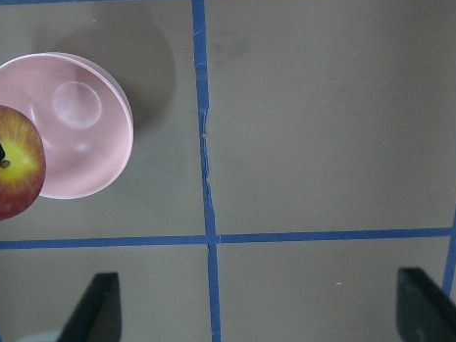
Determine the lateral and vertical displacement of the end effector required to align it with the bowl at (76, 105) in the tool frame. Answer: left by 13.9 centimetres / up by 4.3 centimetres
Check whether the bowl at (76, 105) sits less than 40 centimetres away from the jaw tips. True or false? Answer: true
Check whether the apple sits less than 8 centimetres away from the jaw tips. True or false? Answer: false
